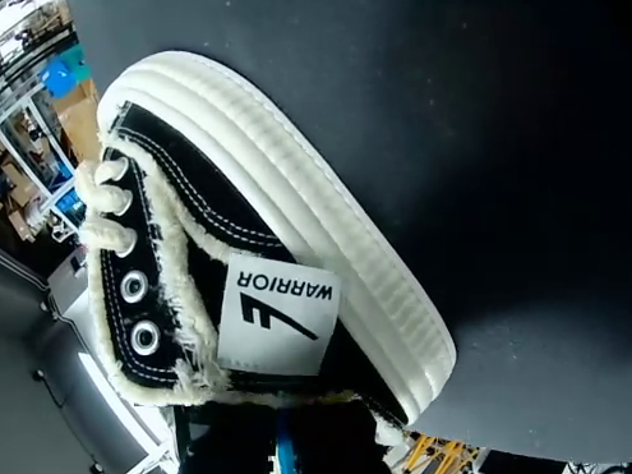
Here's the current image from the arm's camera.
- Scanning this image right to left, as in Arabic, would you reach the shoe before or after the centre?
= after
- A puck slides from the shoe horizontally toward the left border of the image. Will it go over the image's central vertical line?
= no
